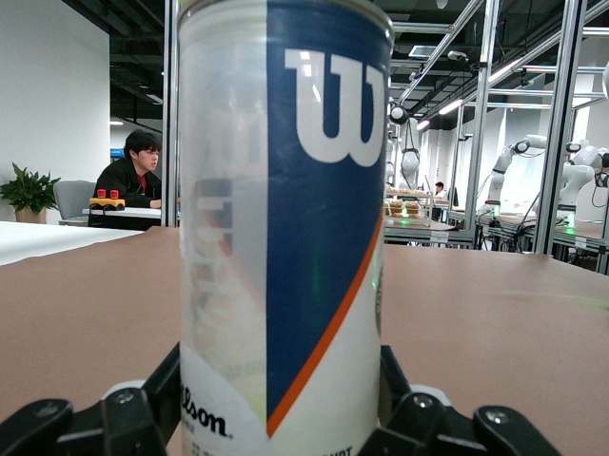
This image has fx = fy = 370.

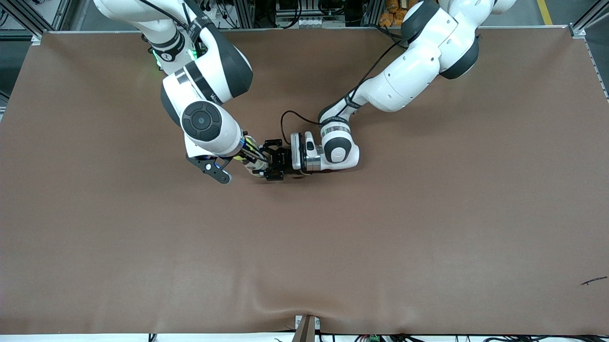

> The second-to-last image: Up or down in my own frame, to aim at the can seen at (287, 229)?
Up.
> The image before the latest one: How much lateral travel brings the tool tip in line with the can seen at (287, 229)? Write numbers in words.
Right by five millimetres.
